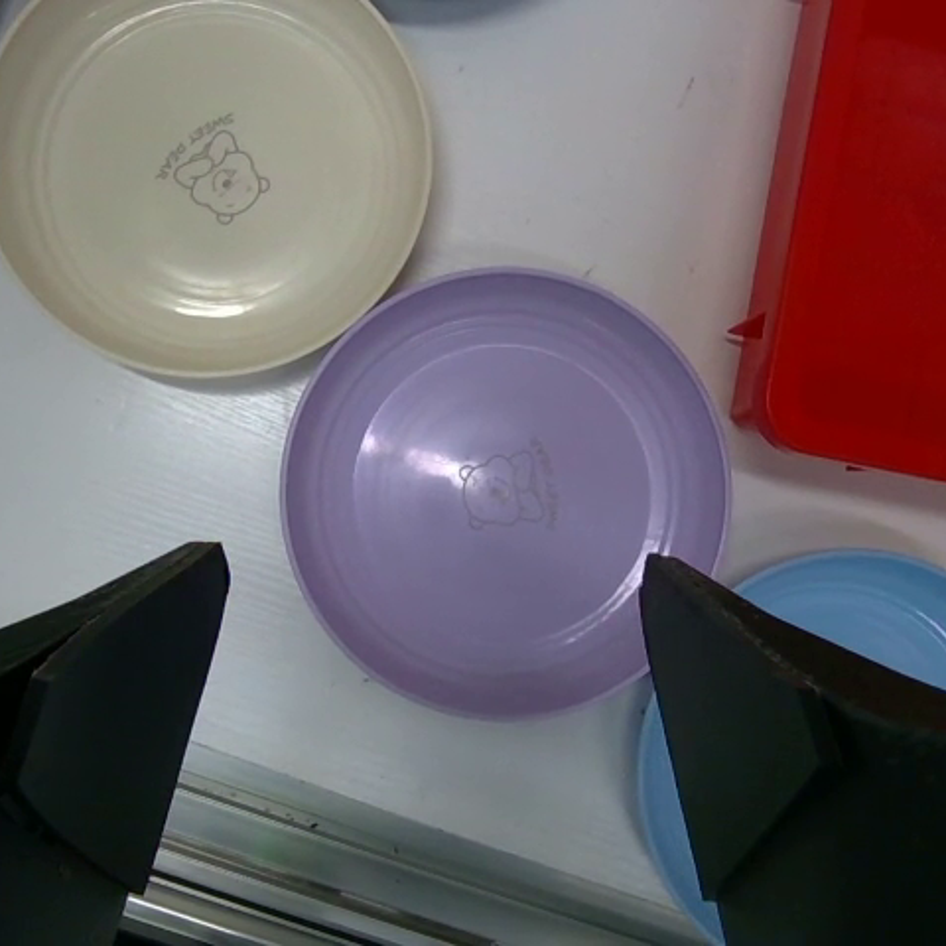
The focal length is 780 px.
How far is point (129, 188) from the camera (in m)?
0.358
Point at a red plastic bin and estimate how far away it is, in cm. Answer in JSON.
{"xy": [917, 330], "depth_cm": 37.4}
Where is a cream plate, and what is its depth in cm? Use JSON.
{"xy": [207, 168], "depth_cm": 36.0}
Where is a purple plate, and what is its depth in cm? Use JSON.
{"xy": [505, 438], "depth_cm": 36.2}
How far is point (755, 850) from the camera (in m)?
0.091
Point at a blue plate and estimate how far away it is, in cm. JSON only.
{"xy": [885, 606], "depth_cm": 37.0}
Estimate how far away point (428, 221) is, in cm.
36.6
